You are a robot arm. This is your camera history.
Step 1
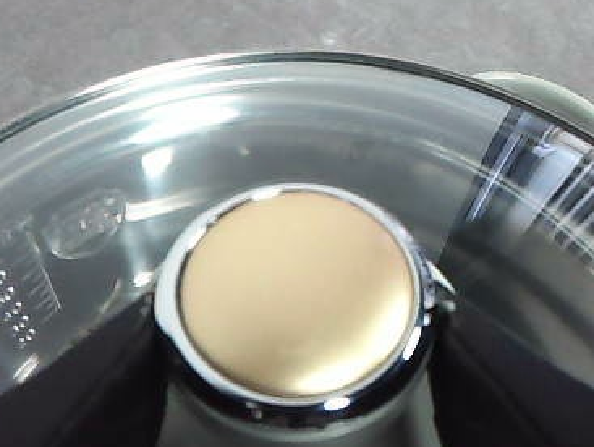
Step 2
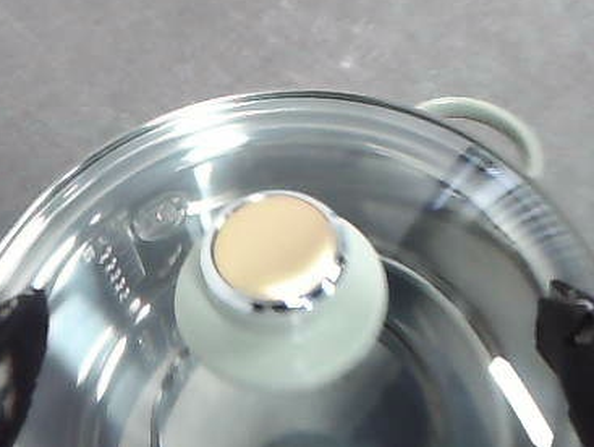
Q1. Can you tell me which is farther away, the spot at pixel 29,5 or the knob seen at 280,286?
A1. spot at pixel 29,5

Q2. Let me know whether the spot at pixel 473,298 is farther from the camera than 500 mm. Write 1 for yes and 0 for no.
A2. 0

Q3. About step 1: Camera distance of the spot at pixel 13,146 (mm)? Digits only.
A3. 207

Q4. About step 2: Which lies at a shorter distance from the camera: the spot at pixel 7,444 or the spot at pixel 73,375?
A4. spot at pixel 7,444

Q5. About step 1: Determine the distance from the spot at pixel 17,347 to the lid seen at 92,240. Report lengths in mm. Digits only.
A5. 34

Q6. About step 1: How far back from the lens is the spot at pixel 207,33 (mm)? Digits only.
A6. 445

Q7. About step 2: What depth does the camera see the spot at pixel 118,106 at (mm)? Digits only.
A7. 535

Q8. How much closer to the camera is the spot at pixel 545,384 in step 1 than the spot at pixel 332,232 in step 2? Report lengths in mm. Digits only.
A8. 140

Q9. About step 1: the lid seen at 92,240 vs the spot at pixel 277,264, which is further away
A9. lid seen at 92,240

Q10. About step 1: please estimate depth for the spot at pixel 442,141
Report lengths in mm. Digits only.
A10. 214

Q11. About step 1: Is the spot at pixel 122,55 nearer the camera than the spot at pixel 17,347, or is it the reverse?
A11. spot at pixel 17,347

